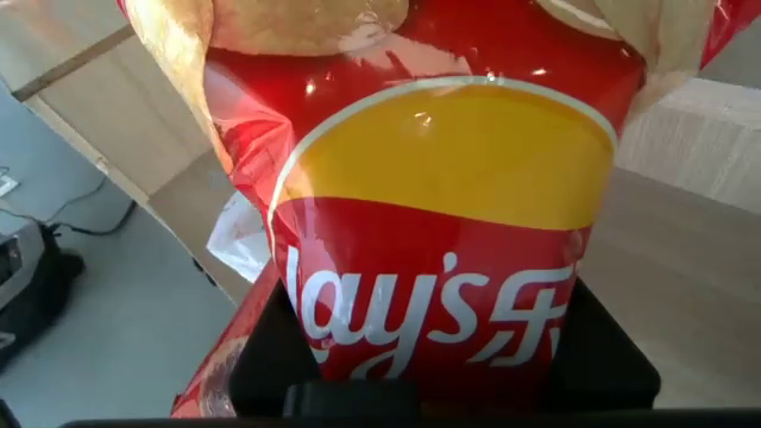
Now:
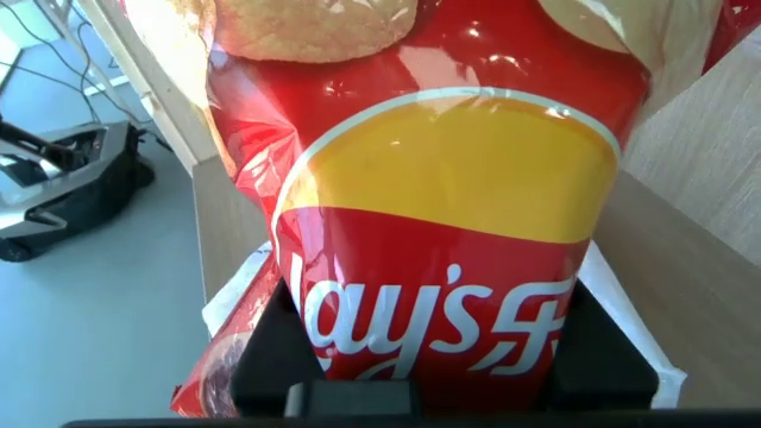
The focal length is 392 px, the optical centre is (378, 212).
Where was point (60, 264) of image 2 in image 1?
[20, 377]
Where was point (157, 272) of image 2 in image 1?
[124, 340]
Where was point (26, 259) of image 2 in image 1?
out of view
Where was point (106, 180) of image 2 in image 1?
[39, 281]
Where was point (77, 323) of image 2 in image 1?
[66, 414]
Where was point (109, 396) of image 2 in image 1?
out of view
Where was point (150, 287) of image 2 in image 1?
[123, 354]
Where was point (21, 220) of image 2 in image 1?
out of view
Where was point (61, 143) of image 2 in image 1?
out of view
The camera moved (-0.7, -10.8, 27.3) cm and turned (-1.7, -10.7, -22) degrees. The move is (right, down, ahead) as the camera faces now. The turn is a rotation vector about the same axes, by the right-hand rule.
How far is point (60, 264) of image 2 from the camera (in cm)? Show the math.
In image 1: (20, 377)
Lens distortion: small
Corrected for the turn = (20, 377) rotated by (1.7, 10.7, 22) degrees = (110, 230)
Parallax in x = 110 - 60 = 50 px
Pixels from centre = 110 - 378 = -268 px
Depth = (focal length × move right - pixels from centre × move ahead) / parallax = (392 × (-0.7) - (-268) × 27.3) / 50 = (-274.4 - (-7316.4)) / 50 = 7042 / 50 = 140.8 cm
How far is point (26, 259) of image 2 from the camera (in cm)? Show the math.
In image 1: out of view, so can't triangulate
Depth by eye ≈ 141.2 cm
